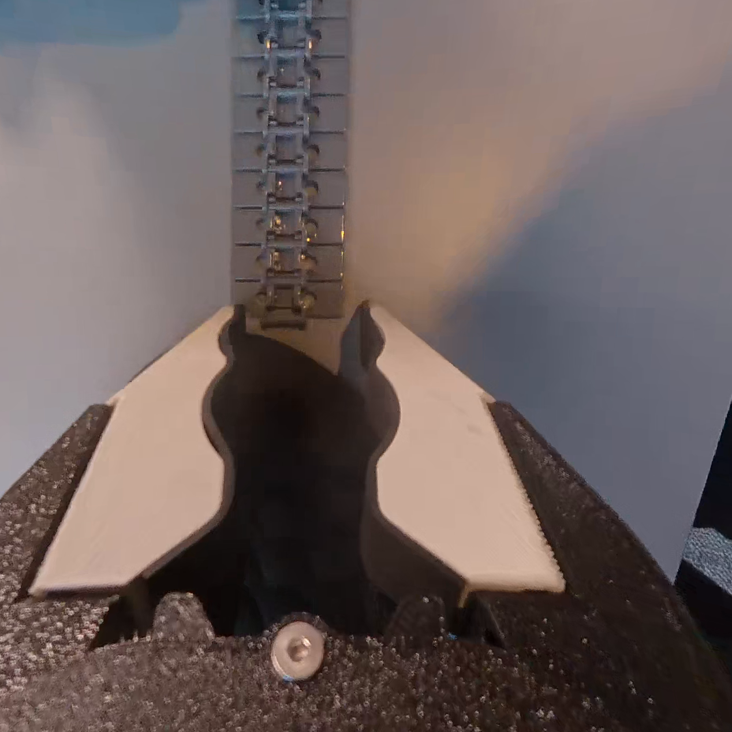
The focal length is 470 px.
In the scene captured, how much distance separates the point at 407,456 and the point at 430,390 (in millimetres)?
20

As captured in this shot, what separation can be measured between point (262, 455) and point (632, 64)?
0.168 m

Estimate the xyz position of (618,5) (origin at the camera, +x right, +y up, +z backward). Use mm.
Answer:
(77, 113, -153)

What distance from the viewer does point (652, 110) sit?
15.6 cm

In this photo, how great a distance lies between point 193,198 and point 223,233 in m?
0.016

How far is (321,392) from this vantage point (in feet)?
0.482

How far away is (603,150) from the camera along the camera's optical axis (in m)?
0.157

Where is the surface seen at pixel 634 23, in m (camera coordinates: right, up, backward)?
(0.082, 0.107, -0.154)

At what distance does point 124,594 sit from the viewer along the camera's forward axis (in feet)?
0.192

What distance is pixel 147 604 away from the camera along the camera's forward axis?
0.061 m

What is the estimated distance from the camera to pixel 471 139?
0.155 m

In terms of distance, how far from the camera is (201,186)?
151 mm

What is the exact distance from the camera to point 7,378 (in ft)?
0.499

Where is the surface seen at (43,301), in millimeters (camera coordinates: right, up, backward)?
(-115, 23, -151)

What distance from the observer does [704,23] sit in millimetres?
155

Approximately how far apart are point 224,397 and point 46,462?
0.112 feet
